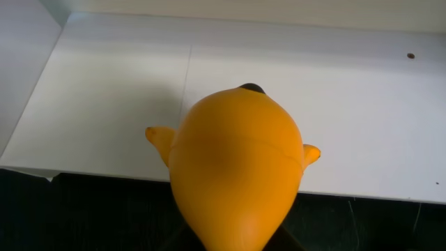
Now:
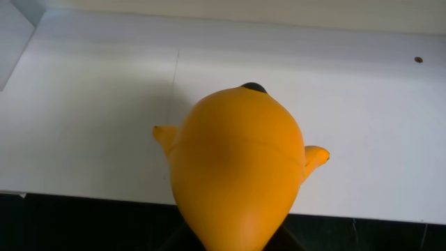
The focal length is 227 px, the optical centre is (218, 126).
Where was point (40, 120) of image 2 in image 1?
[69, 110]
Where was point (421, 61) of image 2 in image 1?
[413, 57]
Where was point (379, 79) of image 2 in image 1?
[374, 73]
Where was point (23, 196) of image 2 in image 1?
[50, 180]
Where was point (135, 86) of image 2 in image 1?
[152, 80]
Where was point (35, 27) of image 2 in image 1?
[62, 28]
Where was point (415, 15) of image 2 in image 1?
[408, 15]
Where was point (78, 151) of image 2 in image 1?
[103, 137]
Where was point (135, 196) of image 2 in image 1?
[154, 176]
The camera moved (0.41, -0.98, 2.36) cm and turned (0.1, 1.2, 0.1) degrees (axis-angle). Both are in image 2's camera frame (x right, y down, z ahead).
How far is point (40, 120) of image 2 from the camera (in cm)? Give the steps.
In image 1: (69, 110)
Lens distortion: small
Without the rotation = (69, 110) rotated by (-0.1, -1.2, -0.1) degrees = (62, 110)
Parallax in x = 62 − 40 = 22 px
Pixels from centre = 62 − 218 = -156 px
Depth = (focal length × move right − pixels from centre × move ahead) / parallax = (227 × 0.41 − (-156) × 2.36) / 22 = (93.07 − (-368.16)) / 22 = 461.23 / 22 = 21.0 cm
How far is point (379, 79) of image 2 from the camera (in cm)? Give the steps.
In image 1: (374, 73)
Lens distortion: small
Without the rotation = (374, 73) rotated by (-0.1, -1.2, -0.1) degrees = (367, 74)
Parallax in x = 367 − 379 = -12 px
Pixels from centre = 367 − 218 = 149 px
Depth = (focal length × move right − pixels from centre × move ahead) / parallax = (227 × 0.41 − 149 × 2.36) / (-12) = (93.07 − 351.64) / (-12) = -258.57 / (-12) = 21.5 cm
